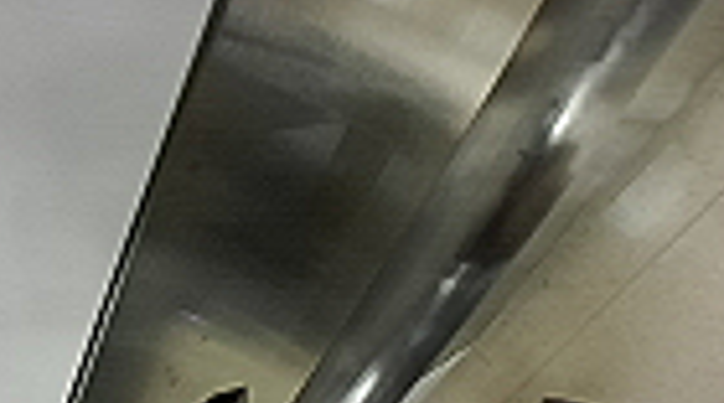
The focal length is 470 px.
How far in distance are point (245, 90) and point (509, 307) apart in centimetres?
82.0

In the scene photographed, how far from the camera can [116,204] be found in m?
0.090

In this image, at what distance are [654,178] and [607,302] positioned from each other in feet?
0.688

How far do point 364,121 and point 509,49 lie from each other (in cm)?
5.9

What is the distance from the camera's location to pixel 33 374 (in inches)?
4.13

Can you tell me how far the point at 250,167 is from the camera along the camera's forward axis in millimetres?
146

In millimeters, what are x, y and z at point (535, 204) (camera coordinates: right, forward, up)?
(52, 144, -1)

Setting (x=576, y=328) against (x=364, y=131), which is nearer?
(x=364, y=131)

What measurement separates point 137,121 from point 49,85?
0.015 meters

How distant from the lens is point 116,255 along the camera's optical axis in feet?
0.323

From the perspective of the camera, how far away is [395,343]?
0.149m

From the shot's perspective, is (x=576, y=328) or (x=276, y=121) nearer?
(x=276, y=121)

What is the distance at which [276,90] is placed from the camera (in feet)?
0.447

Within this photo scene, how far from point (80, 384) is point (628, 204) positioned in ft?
2.674

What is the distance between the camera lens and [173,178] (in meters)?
0.123

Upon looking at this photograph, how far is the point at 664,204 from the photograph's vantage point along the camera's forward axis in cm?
74.2

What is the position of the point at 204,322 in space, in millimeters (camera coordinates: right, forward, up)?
(-62, 179, -48)

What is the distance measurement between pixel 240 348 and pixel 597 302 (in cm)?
73.0

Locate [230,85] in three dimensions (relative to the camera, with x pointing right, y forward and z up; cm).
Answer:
(-3.5, 12.3, 3.1)

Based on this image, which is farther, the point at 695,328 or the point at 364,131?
the point at 695,328

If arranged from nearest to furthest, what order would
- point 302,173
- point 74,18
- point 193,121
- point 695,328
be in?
point 74,18 < point 193,121 < point 302,173 < point 695,328

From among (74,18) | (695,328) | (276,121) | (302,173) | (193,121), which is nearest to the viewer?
(74,18)

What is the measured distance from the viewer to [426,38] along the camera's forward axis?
0.161 metres
